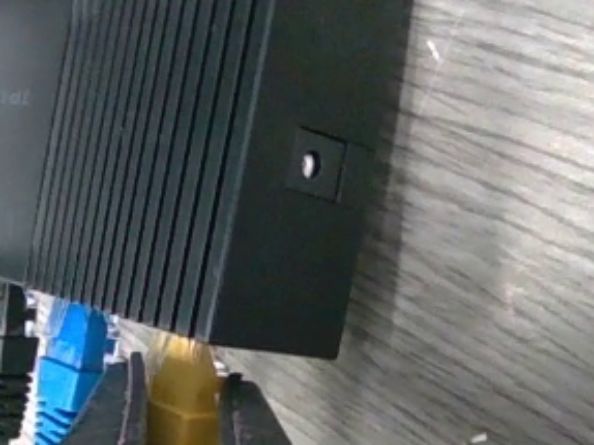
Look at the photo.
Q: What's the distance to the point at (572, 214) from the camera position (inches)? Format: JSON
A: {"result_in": 5.0}
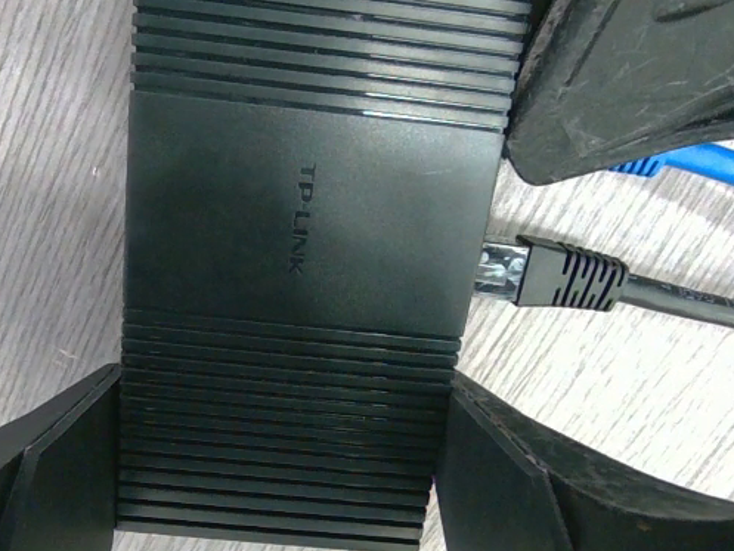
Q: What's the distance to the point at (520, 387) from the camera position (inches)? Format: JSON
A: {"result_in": 6.3}
